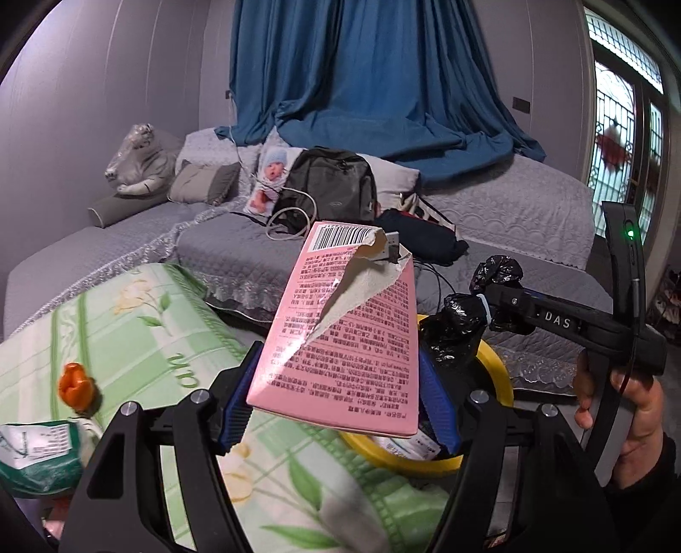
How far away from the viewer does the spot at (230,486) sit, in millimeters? 155 mm.
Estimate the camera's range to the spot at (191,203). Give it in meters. 1.381 m.
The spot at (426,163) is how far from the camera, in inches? 43.9 in.
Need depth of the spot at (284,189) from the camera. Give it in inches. 43.3 in.
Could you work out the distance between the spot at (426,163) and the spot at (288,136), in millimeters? 770 mm.
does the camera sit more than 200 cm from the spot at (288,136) No.
